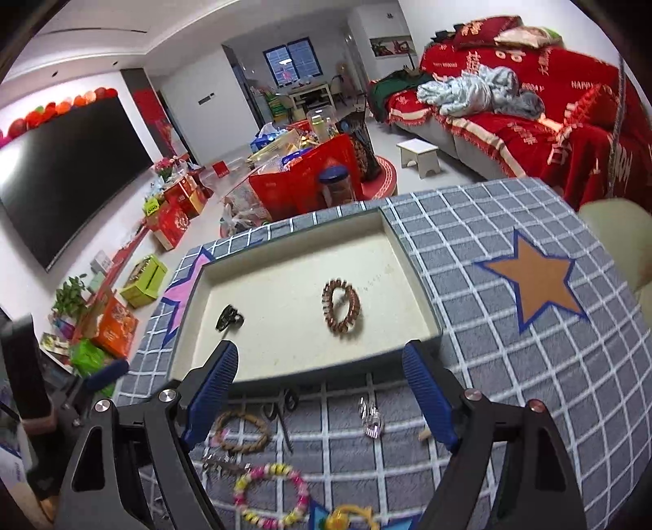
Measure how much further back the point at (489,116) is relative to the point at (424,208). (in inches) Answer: 19.0
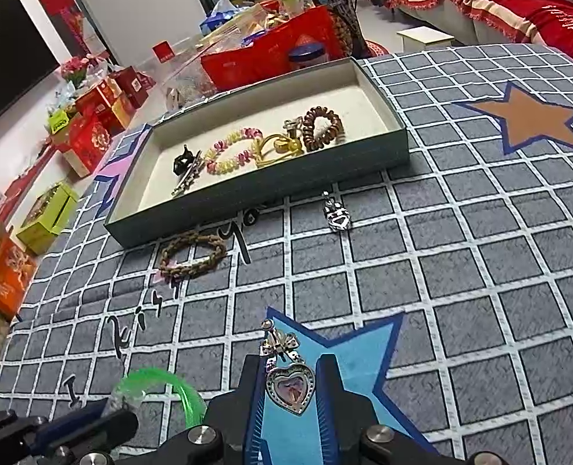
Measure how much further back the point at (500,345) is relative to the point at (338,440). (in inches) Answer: 3.6
